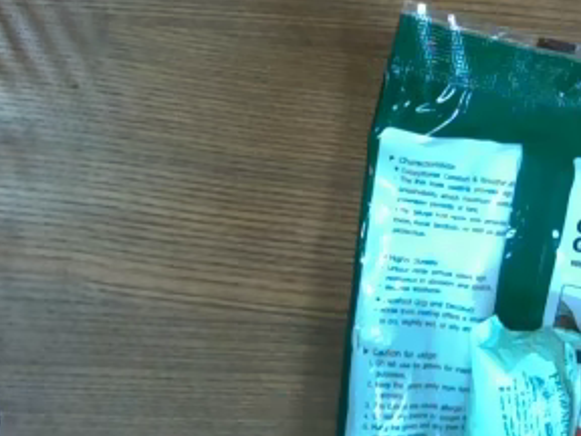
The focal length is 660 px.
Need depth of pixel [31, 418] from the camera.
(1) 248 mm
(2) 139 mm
(1)
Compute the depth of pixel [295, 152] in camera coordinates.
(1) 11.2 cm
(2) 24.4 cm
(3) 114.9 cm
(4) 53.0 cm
(2)
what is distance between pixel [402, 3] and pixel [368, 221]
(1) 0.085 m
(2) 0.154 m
(1)
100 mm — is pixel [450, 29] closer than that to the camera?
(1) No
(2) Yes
(1)
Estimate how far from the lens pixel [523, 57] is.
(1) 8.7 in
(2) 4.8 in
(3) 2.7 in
(1)
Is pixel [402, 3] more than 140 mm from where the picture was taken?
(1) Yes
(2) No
(1)
